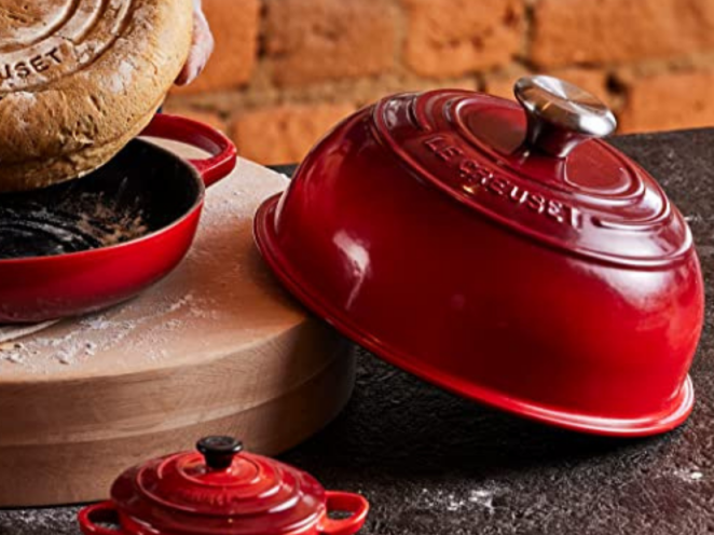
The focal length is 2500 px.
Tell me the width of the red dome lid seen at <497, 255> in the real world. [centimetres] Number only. 22.3
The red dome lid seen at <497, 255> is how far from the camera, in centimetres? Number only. 127.0
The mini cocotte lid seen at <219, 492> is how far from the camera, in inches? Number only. 45.3
